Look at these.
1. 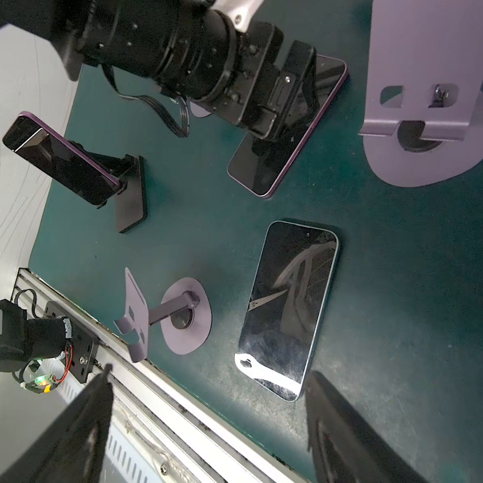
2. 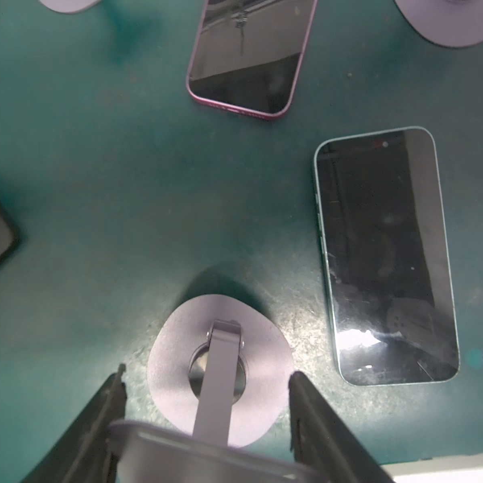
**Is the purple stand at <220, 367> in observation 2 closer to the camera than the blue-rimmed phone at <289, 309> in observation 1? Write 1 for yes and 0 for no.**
1

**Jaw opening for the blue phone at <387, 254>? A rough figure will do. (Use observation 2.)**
3 in.

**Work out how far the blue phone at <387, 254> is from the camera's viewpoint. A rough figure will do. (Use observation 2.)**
7 in.

